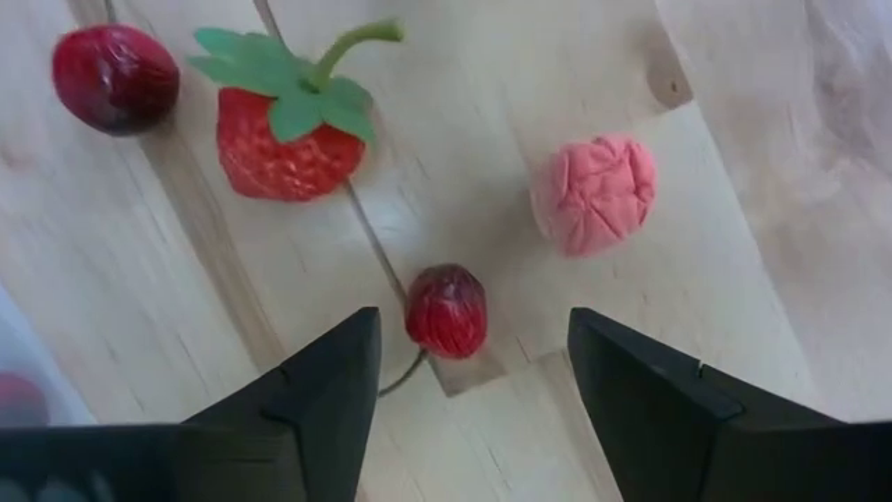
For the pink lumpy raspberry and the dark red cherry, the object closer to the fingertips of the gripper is the dark red cherry.
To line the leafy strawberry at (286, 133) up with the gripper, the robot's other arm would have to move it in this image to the right.
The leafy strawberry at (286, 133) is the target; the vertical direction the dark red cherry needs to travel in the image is up.
